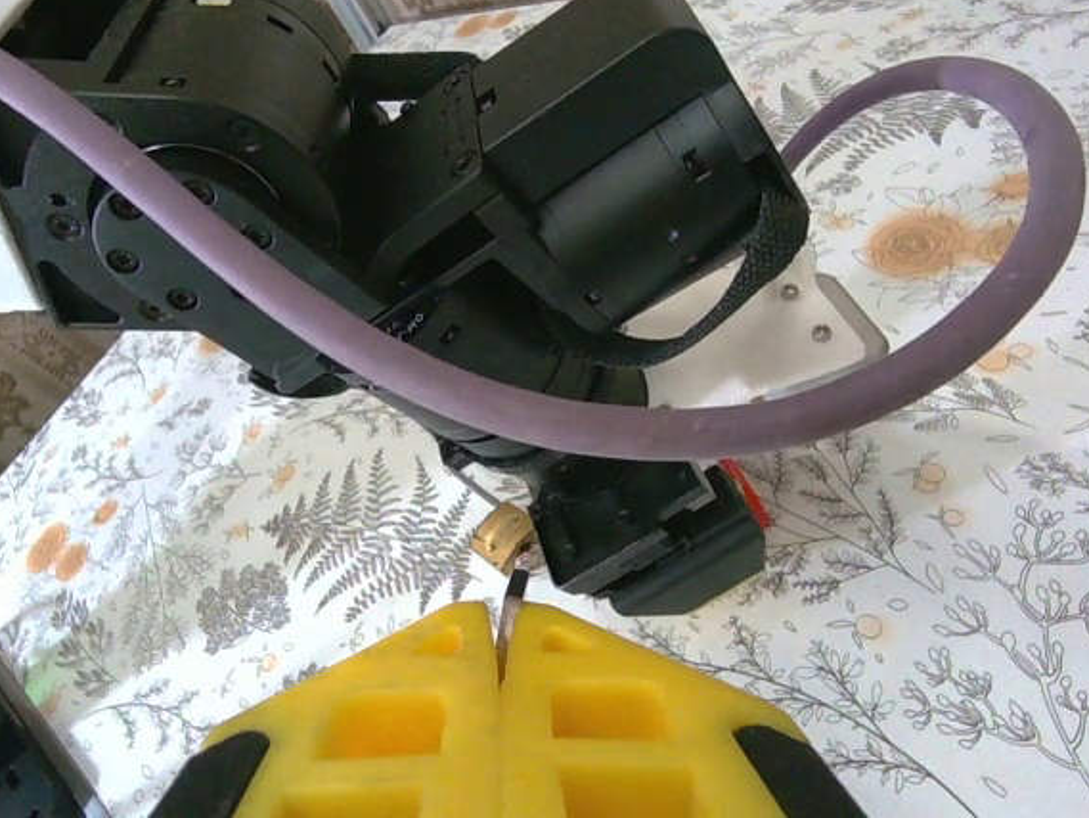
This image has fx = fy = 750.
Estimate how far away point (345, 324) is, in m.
0.114
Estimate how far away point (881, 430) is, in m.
0.322
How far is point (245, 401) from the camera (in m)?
0.548
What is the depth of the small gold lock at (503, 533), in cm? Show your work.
Actual size ≈ 2.6 cm
Edges: (486, 517), (524, 552)
Size in pixels = √((524 - 486)² + (552 - 517)²) = 52 px
Depth = focal length · actual size / size in pixels = 750 · 2.6 / 52 = 37.5 cm
